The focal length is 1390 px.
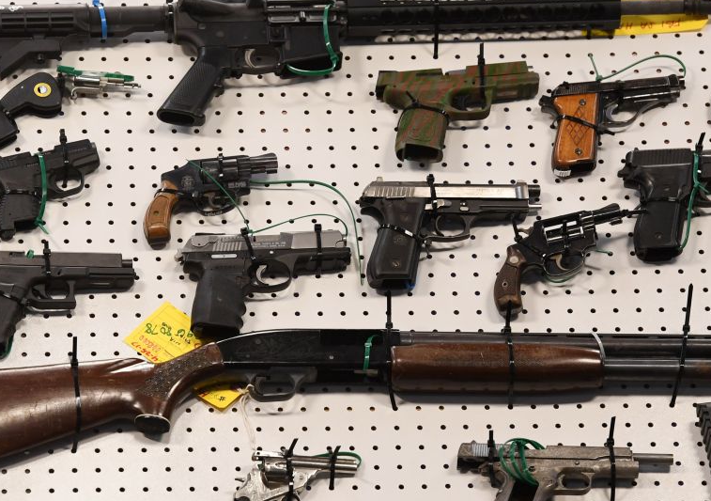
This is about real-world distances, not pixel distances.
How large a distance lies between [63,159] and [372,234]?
3.88 feet

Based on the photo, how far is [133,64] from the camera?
5.47 metres

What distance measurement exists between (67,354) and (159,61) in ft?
4.15

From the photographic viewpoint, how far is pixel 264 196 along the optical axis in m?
5.25

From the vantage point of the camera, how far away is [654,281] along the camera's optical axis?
5081 millimetres

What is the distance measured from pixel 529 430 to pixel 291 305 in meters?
0.96

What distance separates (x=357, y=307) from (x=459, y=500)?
2.59 feet

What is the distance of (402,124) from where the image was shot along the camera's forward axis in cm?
527

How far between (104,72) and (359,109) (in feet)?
3.28

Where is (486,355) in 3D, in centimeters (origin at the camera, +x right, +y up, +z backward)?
(45, -36, -479)

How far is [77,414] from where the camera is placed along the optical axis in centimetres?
467

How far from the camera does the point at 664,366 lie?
4.79 m

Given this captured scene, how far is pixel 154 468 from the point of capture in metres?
4.79

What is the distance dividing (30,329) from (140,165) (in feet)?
2.48

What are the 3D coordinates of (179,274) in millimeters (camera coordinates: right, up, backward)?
(-645, -90, -5087)

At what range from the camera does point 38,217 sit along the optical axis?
5.13m

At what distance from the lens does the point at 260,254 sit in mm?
5013

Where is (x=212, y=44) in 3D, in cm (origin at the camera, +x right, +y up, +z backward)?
(-55, 80, -539)
